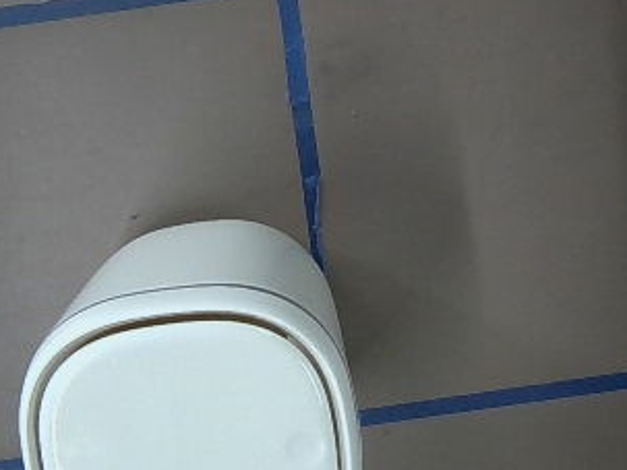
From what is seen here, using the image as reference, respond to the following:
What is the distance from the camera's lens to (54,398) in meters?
0.372

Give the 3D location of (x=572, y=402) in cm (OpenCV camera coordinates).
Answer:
(14.2, 9.1, 52.8)

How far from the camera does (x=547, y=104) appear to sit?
0.479 m

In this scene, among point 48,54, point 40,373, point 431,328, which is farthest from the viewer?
point 431,328

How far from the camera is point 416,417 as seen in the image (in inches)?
20.82

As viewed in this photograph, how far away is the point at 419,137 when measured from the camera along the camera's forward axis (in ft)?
1.586

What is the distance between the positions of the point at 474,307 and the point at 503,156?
83 mm

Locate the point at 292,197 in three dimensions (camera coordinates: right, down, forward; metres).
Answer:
(-0.011, -0.019, 0.492)

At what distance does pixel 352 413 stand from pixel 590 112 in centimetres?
20.6

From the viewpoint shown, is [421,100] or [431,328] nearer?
[421,100]

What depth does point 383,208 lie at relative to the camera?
0.494 metres

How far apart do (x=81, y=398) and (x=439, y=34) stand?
0.241 m

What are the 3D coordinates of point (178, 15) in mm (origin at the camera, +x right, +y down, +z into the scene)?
(-66, -107, 464)

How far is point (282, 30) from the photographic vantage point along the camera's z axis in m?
0.466

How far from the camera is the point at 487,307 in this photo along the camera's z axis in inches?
20.11

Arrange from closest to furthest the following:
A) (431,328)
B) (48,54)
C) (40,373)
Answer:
1. (40,373)
2. (48,54)
3. (431,328)

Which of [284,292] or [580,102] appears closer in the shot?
[284,292]

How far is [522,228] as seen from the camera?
1.635ft

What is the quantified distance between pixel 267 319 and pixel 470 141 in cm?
17.1

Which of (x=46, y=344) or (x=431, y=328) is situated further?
(x=431, y=328)

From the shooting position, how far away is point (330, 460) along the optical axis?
384 millimetres

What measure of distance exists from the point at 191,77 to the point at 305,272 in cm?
11.4
